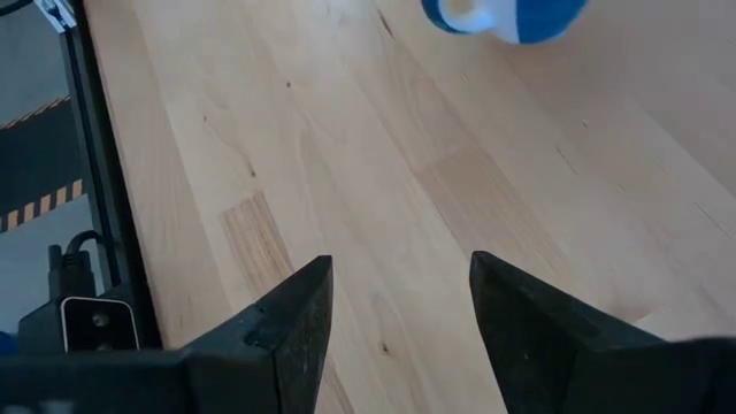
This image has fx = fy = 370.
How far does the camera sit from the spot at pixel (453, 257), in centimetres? The spot at pixel (453, 257) sits about 21.6 centimetres away.
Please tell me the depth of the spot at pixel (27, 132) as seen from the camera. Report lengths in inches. The spot at pixel (27, 132) sits about 13.1 inches away.
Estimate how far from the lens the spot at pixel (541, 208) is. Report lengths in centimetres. Roughly 21.7 centimetres.
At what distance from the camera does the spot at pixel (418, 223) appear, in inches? I'd estimate 8.9 inches.
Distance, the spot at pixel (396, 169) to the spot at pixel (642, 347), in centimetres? It's about 19.8 centimetres.
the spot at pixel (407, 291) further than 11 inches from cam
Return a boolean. False
